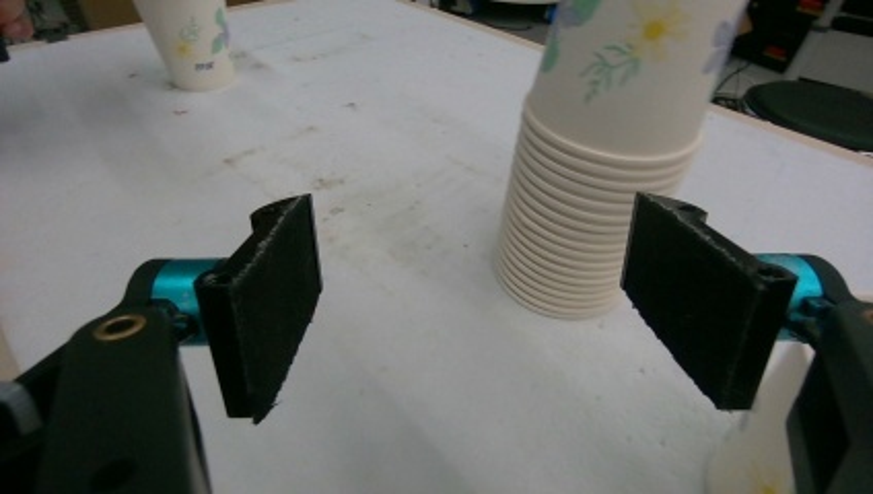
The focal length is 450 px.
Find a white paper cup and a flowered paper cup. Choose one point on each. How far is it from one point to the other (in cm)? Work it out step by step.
White paper cup: at (186, 23), depth ≈ 34.8 cm
Flowered paper cup: at (635, 54), depth ≈ 14.2 cm
Gap in the image plane ≈ 28.3 cm
Depth gap = 34.8 - 14.2 = 20.6 cm
Distance = sqrt(gap in the image plane^2 + depth gap^2) = sqrt(28.3^2 + 20.6^2) = 35.0 cm
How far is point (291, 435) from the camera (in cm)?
17.5
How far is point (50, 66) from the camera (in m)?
0.409
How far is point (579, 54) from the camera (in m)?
0.152
